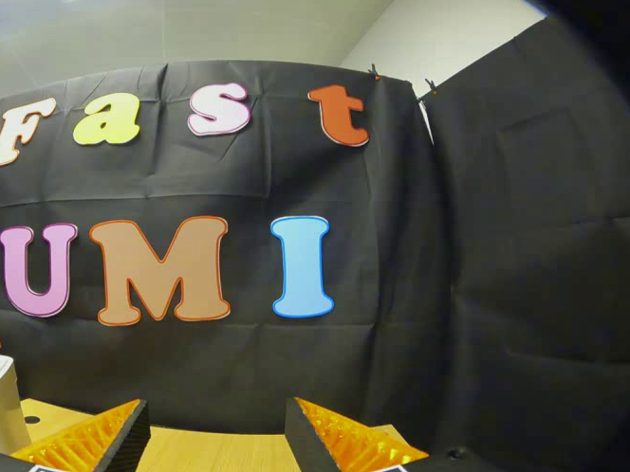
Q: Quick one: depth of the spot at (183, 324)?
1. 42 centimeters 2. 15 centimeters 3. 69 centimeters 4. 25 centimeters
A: 3.
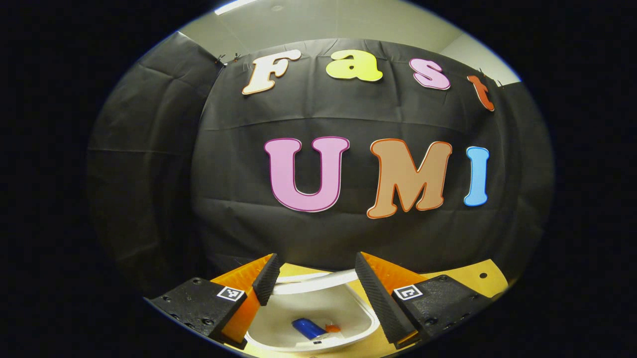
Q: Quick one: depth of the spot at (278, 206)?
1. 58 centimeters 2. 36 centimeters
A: 1.
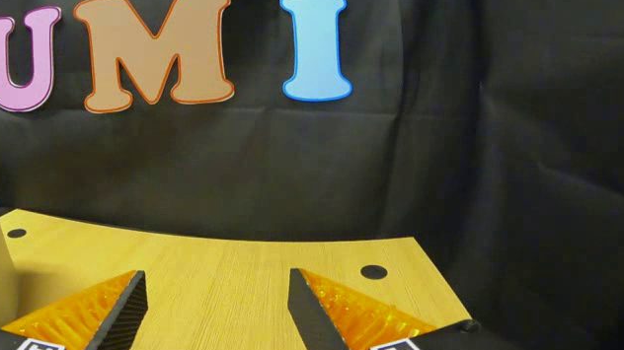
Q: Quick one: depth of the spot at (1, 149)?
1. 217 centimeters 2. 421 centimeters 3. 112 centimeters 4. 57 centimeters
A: 4.
